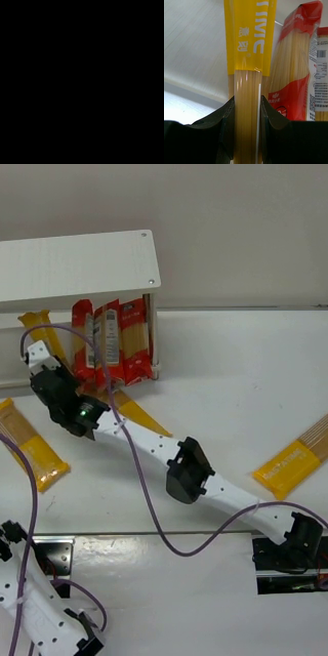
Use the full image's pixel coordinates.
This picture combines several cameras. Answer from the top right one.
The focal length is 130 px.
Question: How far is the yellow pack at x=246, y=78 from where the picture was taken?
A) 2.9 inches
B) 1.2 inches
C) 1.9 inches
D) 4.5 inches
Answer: D)

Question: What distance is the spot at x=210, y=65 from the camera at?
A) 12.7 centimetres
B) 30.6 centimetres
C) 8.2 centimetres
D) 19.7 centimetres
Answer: D)

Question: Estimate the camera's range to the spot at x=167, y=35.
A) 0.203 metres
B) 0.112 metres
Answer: A)

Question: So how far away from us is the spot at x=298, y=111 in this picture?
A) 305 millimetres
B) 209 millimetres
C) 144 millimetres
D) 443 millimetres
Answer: C)

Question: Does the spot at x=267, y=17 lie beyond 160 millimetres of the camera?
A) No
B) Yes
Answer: A)

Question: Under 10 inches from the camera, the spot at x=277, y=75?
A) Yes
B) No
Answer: A)

